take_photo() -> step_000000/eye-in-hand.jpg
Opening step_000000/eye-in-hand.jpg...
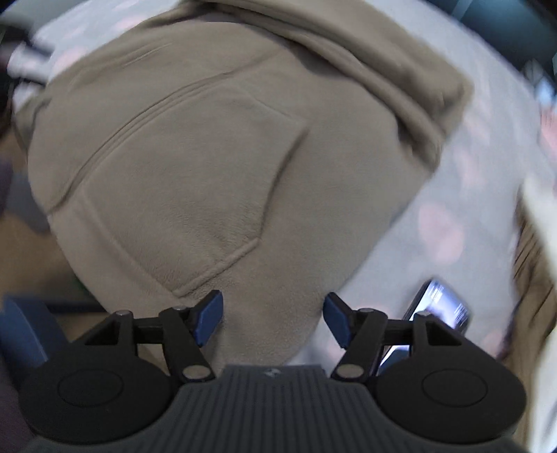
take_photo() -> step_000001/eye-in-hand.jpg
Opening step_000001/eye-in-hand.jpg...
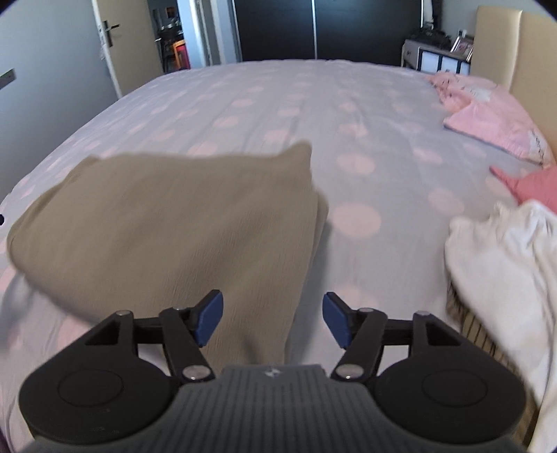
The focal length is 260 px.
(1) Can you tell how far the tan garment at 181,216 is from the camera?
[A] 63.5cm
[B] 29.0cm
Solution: B
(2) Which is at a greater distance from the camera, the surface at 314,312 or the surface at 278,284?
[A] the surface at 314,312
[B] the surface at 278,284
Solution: A
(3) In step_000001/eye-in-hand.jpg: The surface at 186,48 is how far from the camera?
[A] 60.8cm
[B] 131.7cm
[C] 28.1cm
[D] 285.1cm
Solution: D
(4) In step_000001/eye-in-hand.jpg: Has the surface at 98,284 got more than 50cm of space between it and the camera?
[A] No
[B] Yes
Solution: A
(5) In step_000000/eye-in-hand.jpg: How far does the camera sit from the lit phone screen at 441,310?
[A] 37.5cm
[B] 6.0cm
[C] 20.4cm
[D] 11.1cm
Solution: C
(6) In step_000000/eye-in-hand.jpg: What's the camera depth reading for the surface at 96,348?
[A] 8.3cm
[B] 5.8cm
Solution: B
